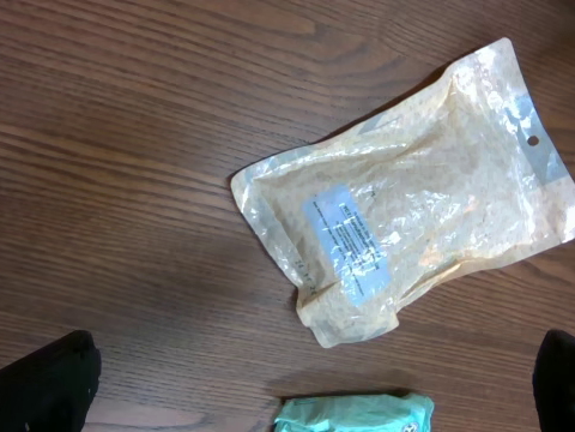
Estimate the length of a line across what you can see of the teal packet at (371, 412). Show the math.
Physical size ≈ 11.2 cm
Edge pixels: (280, 412), (431, 412)
Size in pixels = 431 − 280 = 151 px
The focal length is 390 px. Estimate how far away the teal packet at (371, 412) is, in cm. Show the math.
Depth = focal length × physical size / size in pixels = 390 × 11.2 / 151 = 28.9 cm
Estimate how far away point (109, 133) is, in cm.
24.7
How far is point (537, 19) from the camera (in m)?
0.31
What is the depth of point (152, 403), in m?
0.26
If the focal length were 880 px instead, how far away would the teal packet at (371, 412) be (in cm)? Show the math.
Depth = focal length × physical size / size in pixels = 880 × 11.2 / 151 = 65.3 cm
